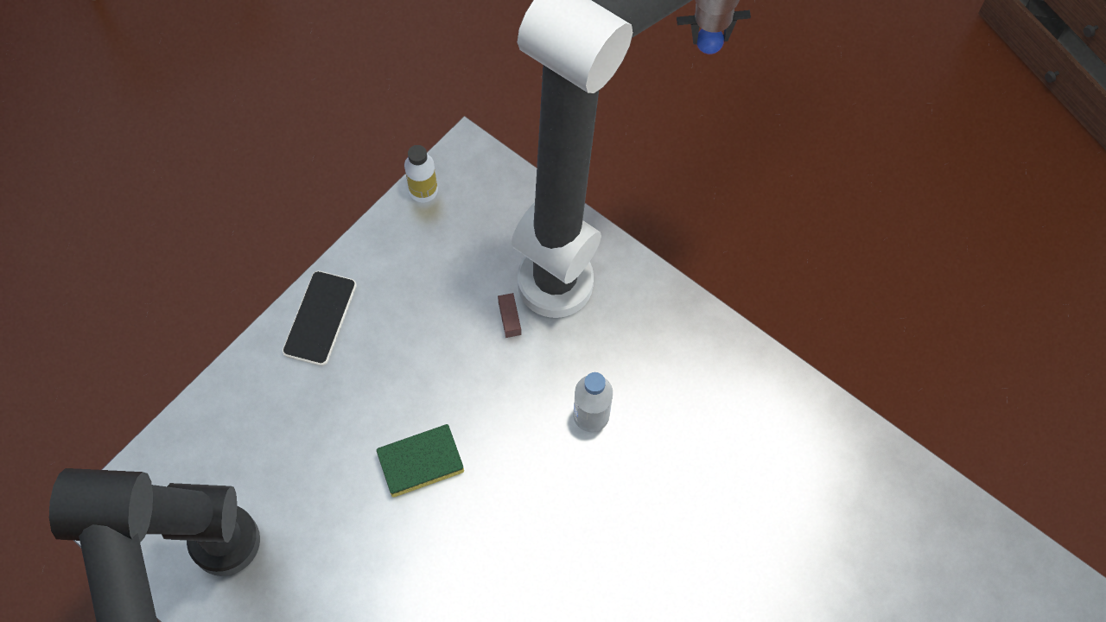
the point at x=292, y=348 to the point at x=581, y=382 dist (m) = 0.5
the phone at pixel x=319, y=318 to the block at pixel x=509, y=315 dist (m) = 0.3
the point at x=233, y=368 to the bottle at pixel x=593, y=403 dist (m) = 0.6
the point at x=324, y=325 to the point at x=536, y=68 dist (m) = 1.2
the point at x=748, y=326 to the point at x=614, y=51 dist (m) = 0.7
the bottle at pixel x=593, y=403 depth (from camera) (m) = 1.8
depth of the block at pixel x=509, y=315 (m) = 2.0
